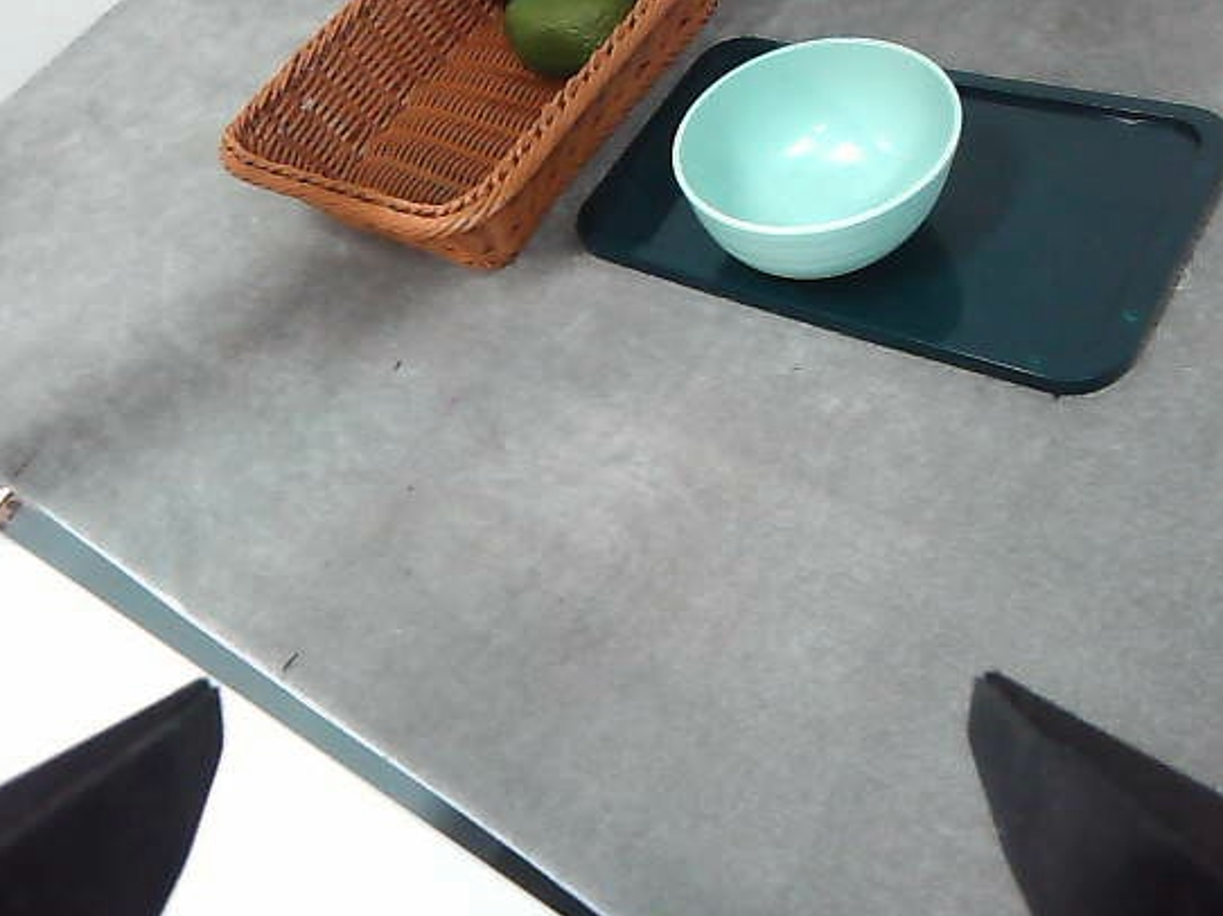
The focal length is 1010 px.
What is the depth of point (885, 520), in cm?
39.2
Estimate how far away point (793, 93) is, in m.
0.47
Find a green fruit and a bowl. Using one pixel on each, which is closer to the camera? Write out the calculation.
Green fruit: pixel (565, 10), depth ≈ 53.5 cm
Bowl: pixel (815, 152), depth ≈ 48.3 cm
Compare the depths: 48.3 < 53.5
Answer: bowl
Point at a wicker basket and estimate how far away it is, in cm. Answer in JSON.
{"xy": [405, 122], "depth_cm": 60.5}
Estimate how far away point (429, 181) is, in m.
0.57
